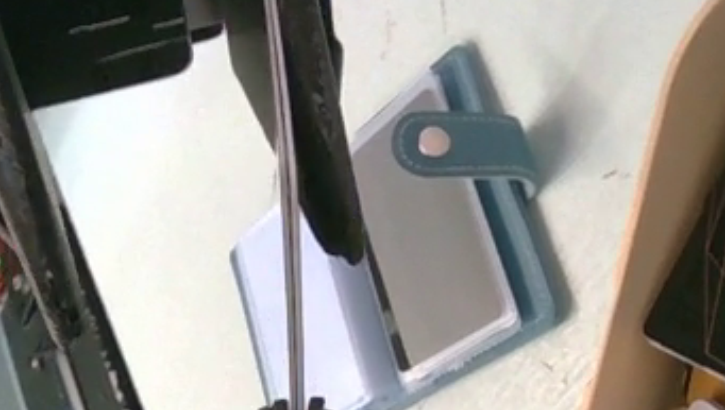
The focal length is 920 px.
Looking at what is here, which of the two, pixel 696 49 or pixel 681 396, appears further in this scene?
pixel 681 396

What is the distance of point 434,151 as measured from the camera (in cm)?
27.4

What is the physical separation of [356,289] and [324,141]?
0.665 feet

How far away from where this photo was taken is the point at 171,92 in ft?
1.605

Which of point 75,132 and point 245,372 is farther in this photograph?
point 75,132

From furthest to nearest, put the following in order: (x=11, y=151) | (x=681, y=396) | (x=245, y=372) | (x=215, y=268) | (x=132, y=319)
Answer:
1. (x=132, y=319)
2. (x=215, y=268)
3. (x=245, y=372)
4. (x=681, y=396)
5. (x=11, y=151)

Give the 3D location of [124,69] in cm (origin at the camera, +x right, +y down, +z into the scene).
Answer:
(-5.1, -2.8, 19.7)

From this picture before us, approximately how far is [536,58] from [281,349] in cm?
15.5

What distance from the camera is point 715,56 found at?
0.704 feet

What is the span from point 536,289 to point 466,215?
37mm

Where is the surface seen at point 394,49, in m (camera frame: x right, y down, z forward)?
(0.011, -0.057, 0.354)

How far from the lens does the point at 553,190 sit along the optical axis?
290 millimetres

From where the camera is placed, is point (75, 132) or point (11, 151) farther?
point (75, 132)

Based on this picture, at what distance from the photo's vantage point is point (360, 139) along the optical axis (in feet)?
1.171

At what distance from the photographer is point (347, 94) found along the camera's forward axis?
37.4 cm

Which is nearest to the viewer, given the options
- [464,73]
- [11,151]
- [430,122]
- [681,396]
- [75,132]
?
[11,151]

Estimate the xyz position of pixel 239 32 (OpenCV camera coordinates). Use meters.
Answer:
(-0.023, -0.031, 0.171)

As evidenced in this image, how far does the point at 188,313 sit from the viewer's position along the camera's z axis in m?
0.460

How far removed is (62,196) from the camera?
59.6cm

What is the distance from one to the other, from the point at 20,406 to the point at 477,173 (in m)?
0.471

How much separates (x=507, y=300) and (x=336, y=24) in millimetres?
150

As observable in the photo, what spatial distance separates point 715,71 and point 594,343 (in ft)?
0.300

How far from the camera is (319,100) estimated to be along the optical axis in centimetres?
14.6
